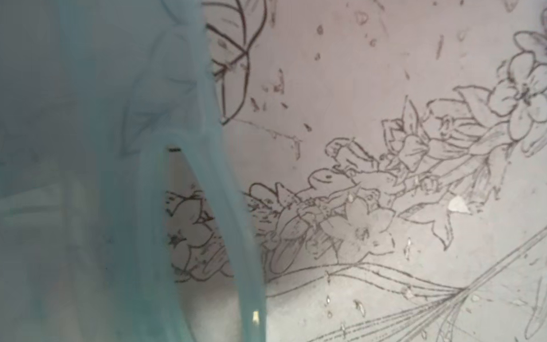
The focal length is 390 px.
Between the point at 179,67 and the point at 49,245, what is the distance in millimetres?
57

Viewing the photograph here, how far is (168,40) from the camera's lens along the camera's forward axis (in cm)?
10.1

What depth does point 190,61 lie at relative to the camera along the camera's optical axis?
10.2 centimetres

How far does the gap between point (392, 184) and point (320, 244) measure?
2.7 cm

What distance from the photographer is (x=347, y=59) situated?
4.06 inches

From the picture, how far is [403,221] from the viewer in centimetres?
11.6

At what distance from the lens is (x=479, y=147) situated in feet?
0.363

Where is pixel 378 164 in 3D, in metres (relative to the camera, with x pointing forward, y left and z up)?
(0.111, -0.031, 0.002)

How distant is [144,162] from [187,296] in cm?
3.9

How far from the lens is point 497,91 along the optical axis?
4.19 inches

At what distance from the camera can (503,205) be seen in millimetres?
116

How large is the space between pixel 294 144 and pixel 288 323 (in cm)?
5.3

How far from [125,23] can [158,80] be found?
0.048ft

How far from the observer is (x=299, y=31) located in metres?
0.101

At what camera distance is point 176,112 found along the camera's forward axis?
10.5 cm

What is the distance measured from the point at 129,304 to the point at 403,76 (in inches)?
3.91

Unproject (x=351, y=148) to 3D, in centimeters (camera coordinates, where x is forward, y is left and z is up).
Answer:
(10.9, -2.3, 0.6)

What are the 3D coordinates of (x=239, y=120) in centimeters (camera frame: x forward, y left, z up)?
(10.6, 0.9, 1.3)
